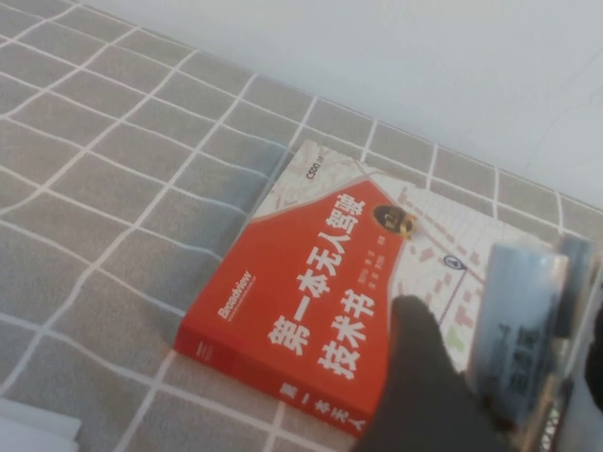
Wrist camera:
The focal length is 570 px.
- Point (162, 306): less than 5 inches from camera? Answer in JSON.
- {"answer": false}
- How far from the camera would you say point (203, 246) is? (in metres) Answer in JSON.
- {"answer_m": 0.281}
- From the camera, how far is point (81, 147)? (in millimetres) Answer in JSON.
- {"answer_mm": 312}
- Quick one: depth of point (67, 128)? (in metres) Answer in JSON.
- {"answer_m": 0.322}
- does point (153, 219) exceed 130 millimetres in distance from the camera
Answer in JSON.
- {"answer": true}
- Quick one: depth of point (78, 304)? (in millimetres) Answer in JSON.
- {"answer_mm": 234}
